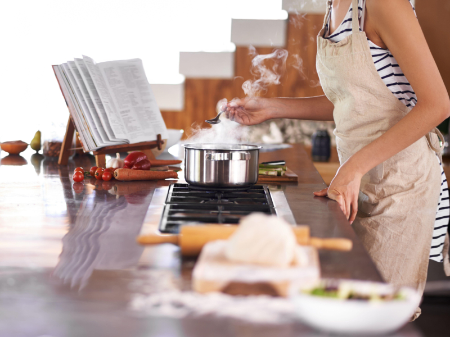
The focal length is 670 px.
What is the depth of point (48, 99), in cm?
225.3
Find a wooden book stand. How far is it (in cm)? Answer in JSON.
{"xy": [107, 148], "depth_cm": 197.2}
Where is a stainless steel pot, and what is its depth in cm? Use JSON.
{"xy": [221, 164], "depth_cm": 154.7}
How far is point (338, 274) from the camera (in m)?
1.130
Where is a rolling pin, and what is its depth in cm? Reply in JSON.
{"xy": [223, 232], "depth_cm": 117.8}
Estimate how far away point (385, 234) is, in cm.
165.8
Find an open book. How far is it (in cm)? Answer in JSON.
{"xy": [110, 101], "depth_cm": 202.8}
